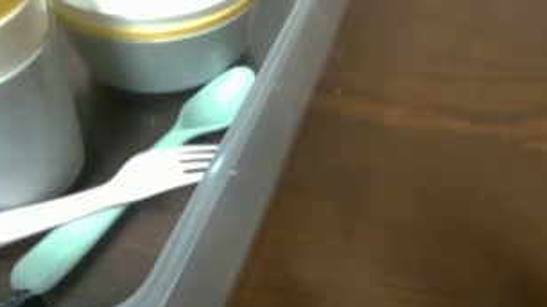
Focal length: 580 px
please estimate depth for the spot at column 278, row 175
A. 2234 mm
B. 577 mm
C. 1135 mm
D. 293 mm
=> D.
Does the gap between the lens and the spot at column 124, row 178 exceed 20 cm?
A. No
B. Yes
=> B.
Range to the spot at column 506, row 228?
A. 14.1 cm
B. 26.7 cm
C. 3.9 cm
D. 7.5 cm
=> B.
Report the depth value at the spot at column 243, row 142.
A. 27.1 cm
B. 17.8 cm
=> B.
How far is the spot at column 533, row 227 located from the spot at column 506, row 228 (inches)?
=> 0.5 in
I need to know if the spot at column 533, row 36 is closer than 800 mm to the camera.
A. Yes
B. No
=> A.
